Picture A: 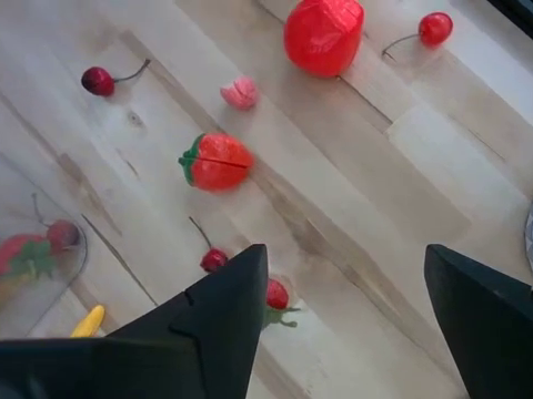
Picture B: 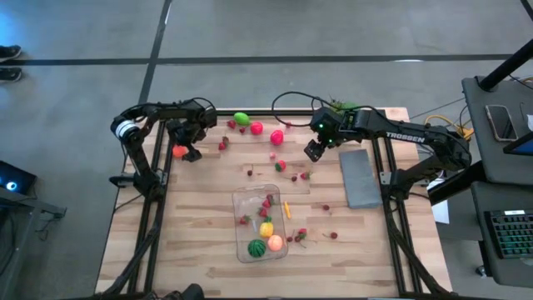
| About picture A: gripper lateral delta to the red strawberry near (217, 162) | left: 8 cm |
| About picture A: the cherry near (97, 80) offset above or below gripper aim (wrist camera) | up: 4 cm |
